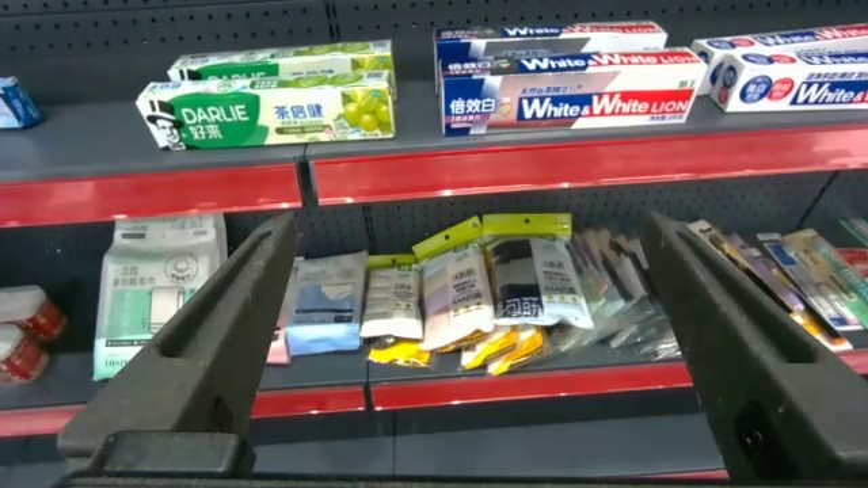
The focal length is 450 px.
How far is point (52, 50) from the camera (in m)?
0.571
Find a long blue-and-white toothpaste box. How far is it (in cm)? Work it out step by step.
Location: (815, 80)
Opposite edges: (788, 53), (790, 110)
Apparent size = sqrt((790 - 788)^2 + (110 - 53)^2) = 57 px
Real size ≈ 5.2 cm
Distance from the camera = focal length * real size / apparent size = 450 * 5.2 / 57 = 41.1 cm
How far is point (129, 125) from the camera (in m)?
0.443
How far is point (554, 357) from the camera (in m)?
0.692
